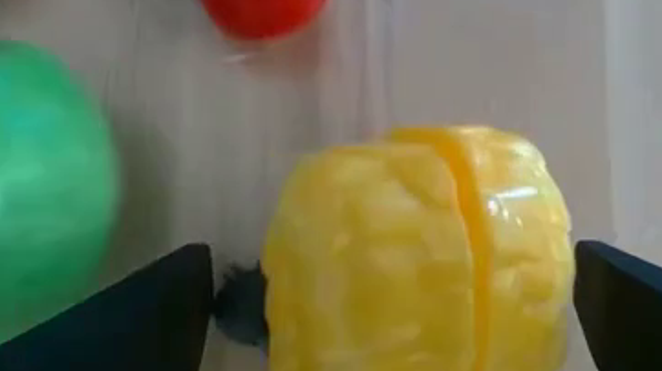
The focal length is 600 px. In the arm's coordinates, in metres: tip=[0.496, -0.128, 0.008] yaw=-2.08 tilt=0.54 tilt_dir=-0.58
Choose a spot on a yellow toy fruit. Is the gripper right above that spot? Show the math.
Yellow toy fruit: pixel (419, 253)
Spot straight below the gripper: (399, 269)
Gap right in the image ≈ -0.001 m
Gap up in the image ≈ 0.002 m
Image right, in the arm's axes = (cos(yaw), sin(yaw)) = (cos(-2.08), sin(-2.08)) = (-0.487, -0.873)
Image up, in the arm's axes = (-sin(yaw), cos(yaw)) = (0.873, -0.487)
Move = gap right * image right + gap up * image up = -0.001 * (-0.487, -0.873) + 0.002 * (0.873, -0.487) = (0.002, 0.000) m
Goal = tip + move = (0.496, -0.128) + (0.002, 0.000) = (0.498, -0.128) m
Distance to move = sqrt(0.002^2 + 0.000^2) = 0.002 m
Lined up (within 0.02 m)? 0.002 < 0.02, so yes
